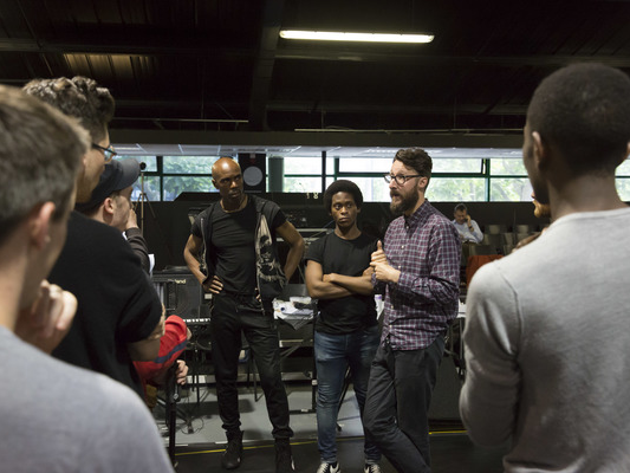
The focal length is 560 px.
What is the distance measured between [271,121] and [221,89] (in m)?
1.50

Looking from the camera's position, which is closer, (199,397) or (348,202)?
(348,202)

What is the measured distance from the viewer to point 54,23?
27.9 feet

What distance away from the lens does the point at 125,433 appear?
574 mm

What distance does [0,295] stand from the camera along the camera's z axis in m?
0.60

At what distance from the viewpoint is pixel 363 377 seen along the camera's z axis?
3.39 m

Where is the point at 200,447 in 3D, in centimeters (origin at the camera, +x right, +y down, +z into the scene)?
(-79, 145, 383)

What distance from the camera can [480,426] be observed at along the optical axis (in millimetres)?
1099

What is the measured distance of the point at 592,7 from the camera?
906 cm

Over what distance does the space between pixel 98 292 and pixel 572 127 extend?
985 millimetres

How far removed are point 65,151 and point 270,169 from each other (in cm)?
1276

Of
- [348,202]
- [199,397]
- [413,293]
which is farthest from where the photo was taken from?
[199,397]

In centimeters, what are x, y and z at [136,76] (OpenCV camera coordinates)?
(-330, -296, 1032)

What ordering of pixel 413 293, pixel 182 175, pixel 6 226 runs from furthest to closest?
pixel 182 175 → pixel 413 293 → pixel 6 226

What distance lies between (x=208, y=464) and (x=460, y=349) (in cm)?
245

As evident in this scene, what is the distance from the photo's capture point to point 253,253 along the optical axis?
3.60 m

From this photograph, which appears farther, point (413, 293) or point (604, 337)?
point (413, 293)

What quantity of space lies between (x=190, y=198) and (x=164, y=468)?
375 inches

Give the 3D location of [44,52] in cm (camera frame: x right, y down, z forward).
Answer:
(-433, -294, 891)

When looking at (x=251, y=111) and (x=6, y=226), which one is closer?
(x=6, y=226)

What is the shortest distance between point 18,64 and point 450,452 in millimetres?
9702

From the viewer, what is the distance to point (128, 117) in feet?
35.7

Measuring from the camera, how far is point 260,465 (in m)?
3.54
